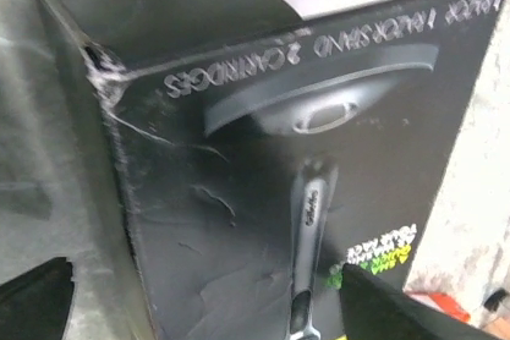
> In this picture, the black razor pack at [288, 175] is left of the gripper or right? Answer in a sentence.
Relative to my fingers, the black razor pack at [288, 175] is on my right.
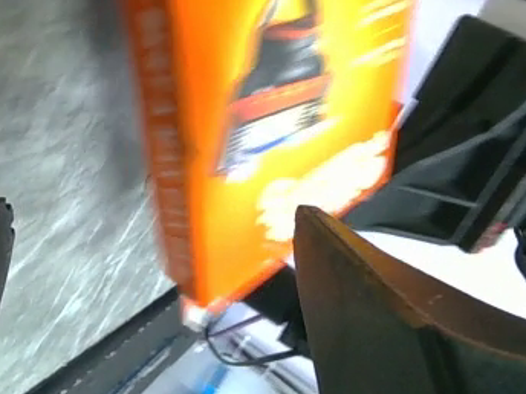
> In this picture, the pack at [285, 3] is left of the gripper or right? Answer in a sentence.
Relative to my fingers, the pack at [285, 3] is on my right.
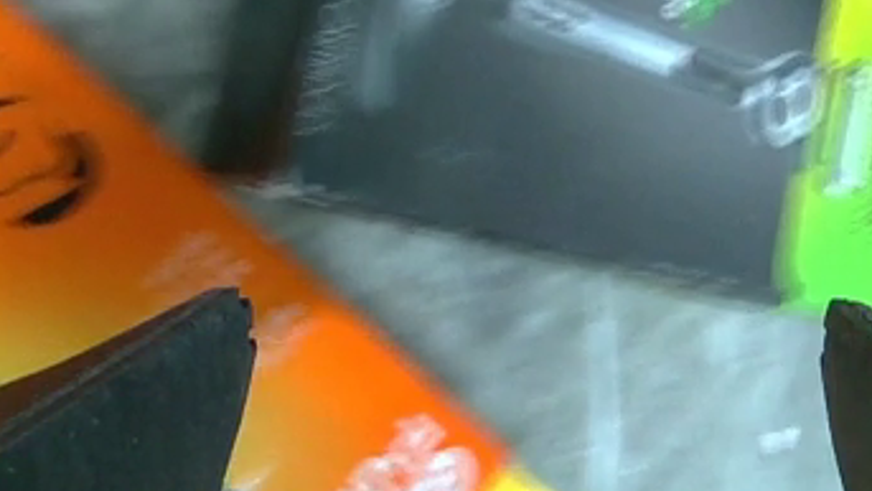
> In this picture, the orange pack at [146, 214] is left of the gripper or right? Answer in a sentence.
Relative to my fingers, the orange pack at [146, 214] is on my left.
